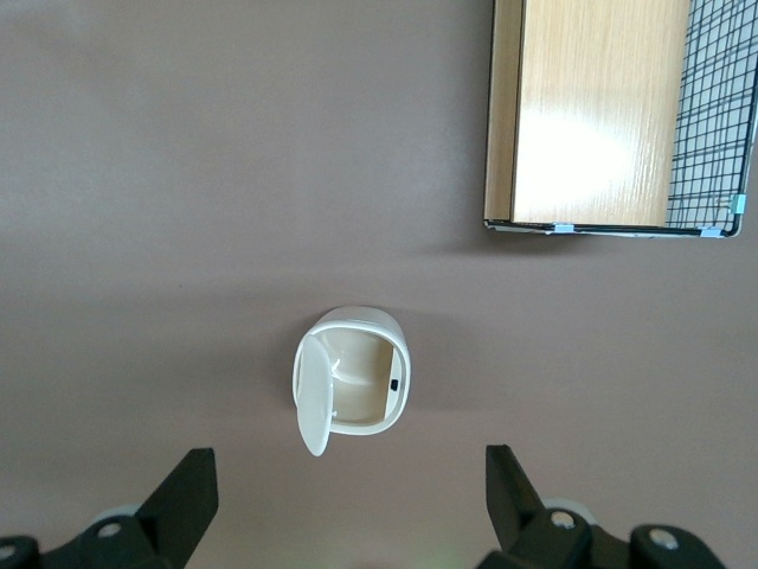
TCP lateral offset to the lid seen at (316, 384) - left by 0.067 m
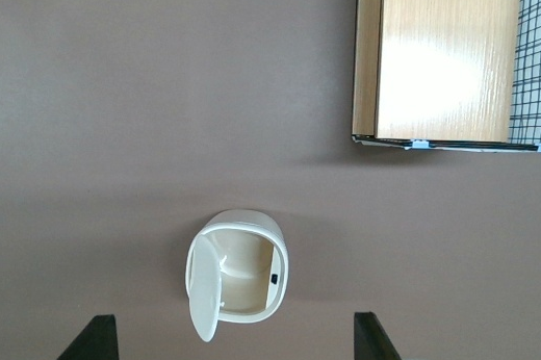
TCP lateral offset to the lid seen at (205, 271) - left by 0.068 m
